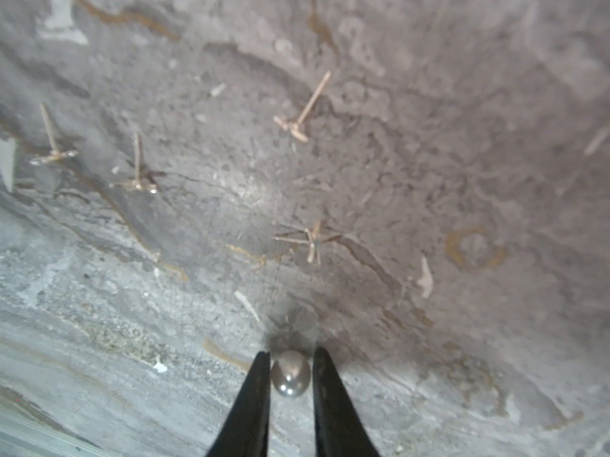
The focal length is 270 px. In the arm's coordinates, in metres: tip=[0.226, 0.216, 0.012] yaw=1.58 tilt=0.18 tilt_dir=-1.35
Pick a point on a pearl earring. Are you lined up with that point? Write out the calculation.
Pearl earring: pixel (291, 372)
Spot straight below the gripper: (295, 367)
Gap right in the image ≈ -0.001 m
Gap up in the image ≈ 0.005 m
Image right, in the arm's axes = (cos(yaw), sin(yaw)) = (cos(1.58), sin(1.58)) = (-0.009, 1.000)
Image up, in the arm's axes = (-sin(yaw), cos(yaw)) = (-1.000, -0.009)
Move = gap right × image right + gap up × image up = -0.001 × (-0.009, 1.000) + 0.005 × (-1.000, -0.009) = (-0.005, -0.001) m
New position = tip + move = (0.226, 0.216) + (-0.005, -0.001) = (0.221, 0.215) m
Length of the move = √((-0.005)² + (-0.001)²) = 0.005 m
Lined up (within 0.02 m)? 0.005 < 0.02, so yes
